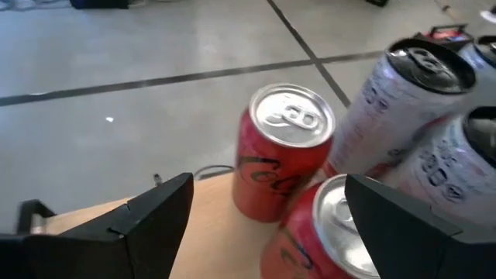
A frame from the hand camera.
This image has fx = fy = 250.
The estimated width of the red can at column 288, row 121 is 0.056 metres.
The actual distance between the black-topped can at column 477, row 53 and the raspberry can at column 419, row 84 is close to 0.074 metres.
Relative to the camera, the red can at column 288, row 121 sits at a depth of 0.156 metres.
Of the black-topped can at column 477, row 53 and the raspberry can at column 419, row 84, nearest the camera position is the raspberry can.
